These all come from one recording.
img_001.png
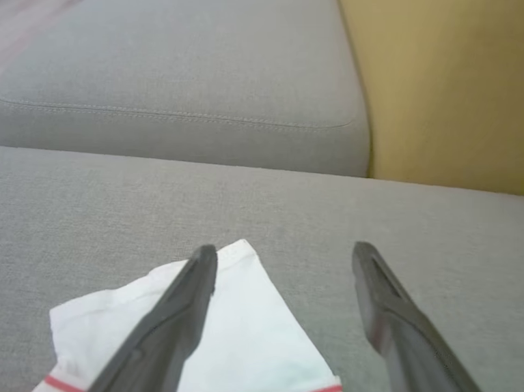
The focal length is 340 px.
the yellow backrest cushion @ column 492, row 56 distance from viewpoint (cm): 33.7
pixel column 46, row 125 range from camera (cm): 46.6
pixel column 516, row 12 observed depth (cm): 30.7
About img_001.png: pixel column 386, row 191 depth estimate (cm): 31.1
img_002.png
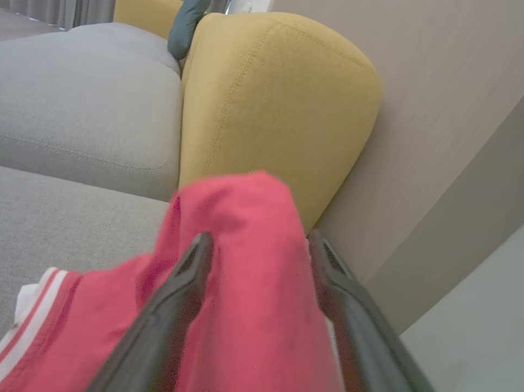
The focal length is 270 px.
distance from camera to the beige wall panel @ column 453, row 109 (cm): 42.7
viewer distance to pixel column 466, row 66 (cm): 42.4
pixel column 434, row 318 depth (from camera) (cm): 57.4
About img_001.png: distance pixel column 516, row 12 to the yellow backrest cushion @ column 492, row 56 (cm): 4.2
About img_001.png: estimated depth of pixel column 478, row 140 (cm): 39.4
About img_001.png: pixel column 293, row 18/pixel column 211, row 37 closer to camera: pixel column 211, row 37
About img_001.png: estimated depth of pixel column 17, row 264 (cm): 22.6
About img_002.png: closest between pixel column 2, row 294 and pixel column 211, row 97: pixel column 2, row 294
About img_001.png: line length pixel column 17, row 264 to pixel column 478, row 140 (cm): 46.9
